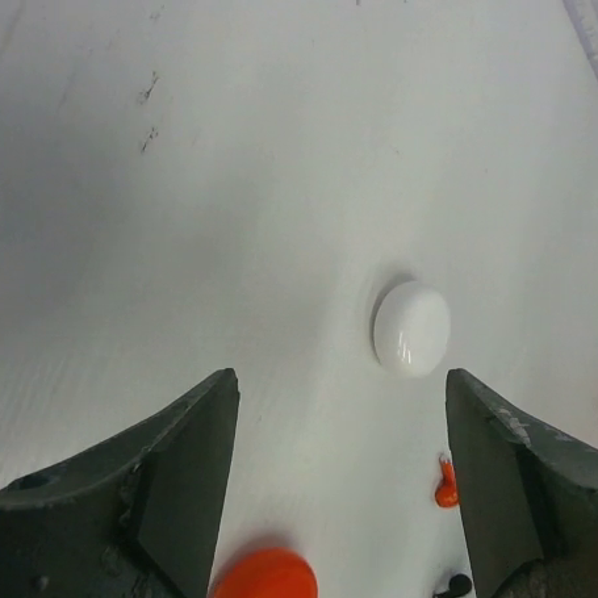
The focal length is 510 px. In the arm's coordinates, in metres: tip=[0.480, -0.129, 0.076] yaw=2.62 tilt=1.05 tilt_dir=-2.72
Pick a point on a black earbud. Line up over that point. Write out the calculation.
Black earbud: at (459, 584)
Where the gripper would land: (221, 354)
Offset right in the picture ≈ 0.171 m
Offset up in the picture ≈ -0.174 m
Picture right, in the arm's axes = (cos(yaw), sin(yaw)) = (cos(2.62), sin(2.62)) = (-0.867, 0.498)
Picture up, in the arm's axes = (-sin(yaw), cos(yaw)) = (-0.498, -0.867)
Move = offset right · picture right + offset up · picture up = 0.171 · (-0.867, 0.498) + (-0.174) · (-0.498, -0.867) = (-0.062, 0.236) m
Goal = tip + move = (0.480, -0.129) + (-0.062, 0.236) = (0.418, 0.107) m
Length of the move = √((-0.062)² + 0.236²) = 0.244 m
Lined up already (within 0.02 m)? 0.244 ≥ 0.02, so no
